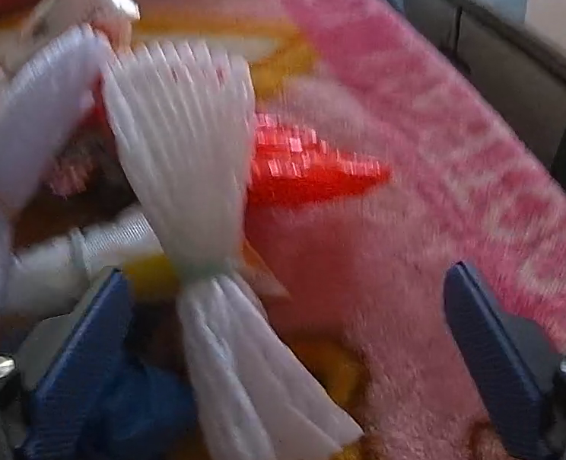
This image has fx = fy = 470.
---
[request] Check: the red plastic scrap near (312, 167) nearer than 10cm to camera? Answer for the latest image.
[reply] no
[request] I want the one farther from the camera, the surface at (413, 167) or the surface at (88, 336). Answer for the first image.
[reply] the surface at (413, 167)
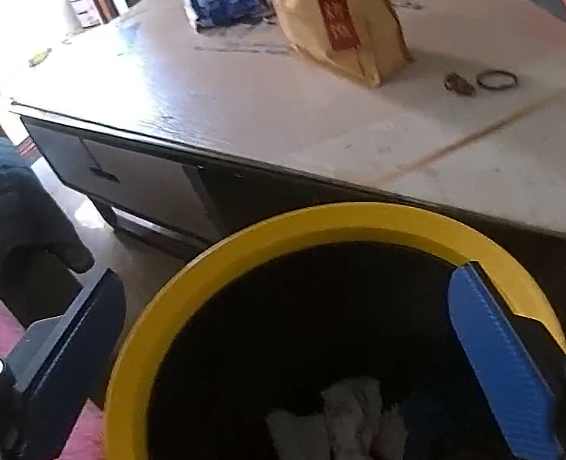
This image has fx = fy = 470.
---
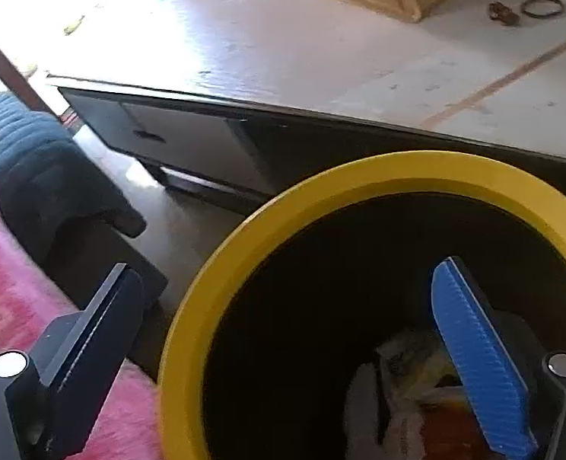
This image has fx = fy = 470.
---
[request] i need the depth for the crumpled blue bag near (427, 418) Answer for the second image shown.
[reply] 40.7cm
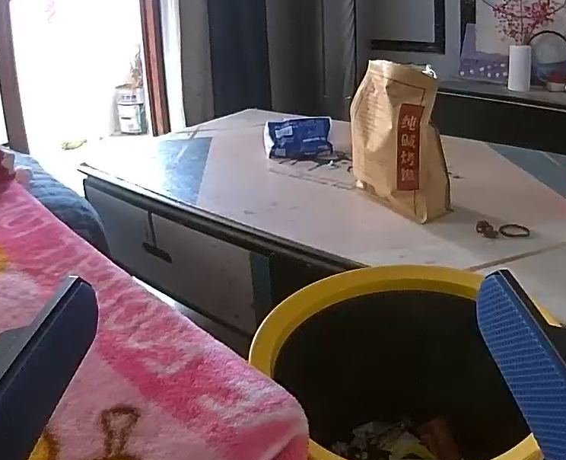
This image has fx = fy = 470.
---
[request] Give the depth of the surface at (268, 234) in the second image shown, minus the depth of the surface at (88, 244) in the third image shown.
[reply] -45.1cm
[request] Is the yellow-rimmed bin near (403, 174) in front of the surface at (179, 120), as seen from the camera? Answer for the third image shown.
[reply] yes
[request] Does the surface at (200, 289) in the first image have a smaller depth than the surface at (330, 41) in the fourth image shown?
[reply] yes
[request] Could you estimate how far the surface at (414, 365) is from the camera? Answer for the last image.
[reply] 49.8cm
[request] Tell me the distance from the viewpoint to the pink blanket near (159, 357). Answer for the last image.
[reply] 30.1cm
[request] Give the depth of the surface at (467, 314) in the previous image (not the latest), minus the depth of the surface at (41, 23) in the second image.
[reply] -232.4cm
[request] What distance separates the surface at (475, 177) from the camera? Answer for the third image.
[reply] 26.7cm
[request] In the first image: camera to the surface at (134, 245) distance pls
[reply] 16.3cm
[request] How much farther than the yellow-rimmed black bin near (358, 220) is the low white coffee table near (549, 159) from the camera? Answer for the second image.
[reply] 8.5cm
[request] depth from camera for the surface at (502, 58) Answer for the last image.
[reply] 190.2cm
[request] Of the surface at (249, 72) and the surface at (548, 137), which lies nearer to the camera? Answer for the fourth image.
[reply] the surface at (548, 137)
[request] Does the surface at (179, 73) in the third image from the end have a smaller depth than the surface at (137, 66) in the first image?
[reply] no
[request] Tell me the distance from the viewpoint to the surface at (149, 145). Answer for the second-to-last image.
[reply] 93.6cm
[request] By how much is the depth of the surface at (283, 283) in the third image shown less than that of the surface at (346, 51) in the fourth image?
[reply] 184.0cm
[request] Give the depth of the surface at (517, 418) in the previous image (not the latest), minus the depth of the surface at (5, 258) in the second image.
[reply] -61.0cm
